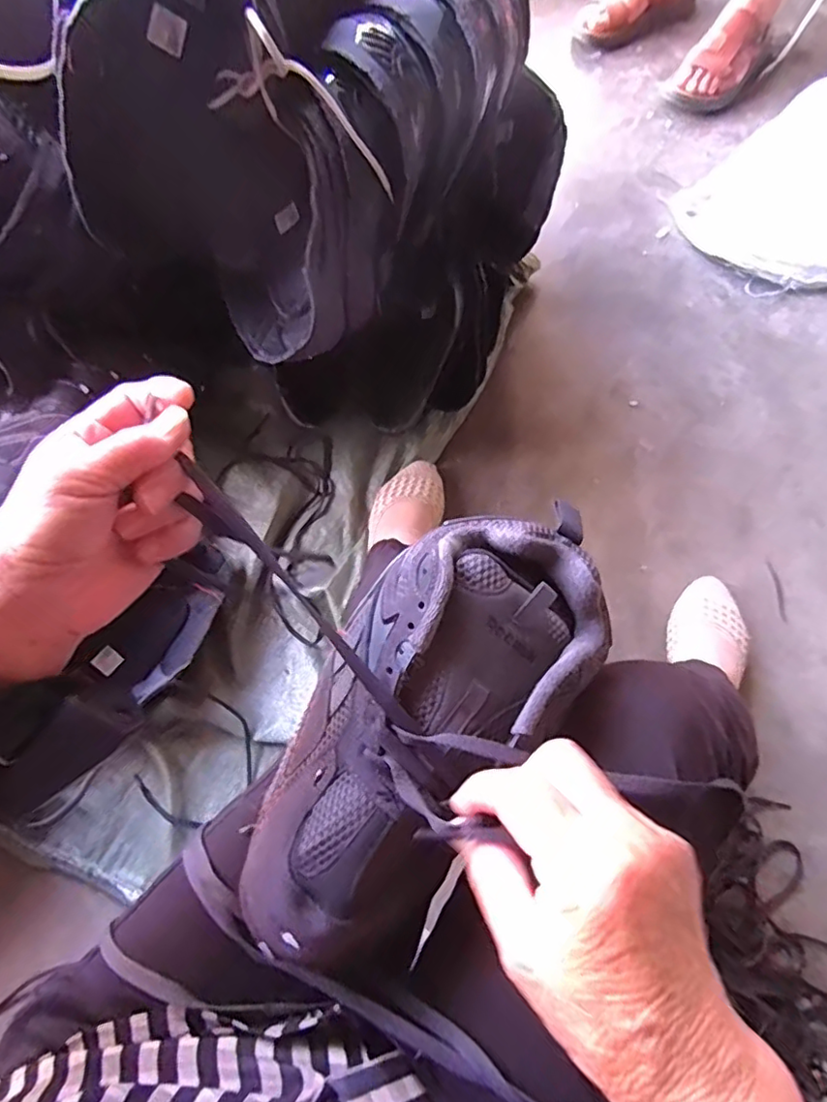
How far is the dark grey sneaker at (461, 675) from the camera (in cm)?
30.9
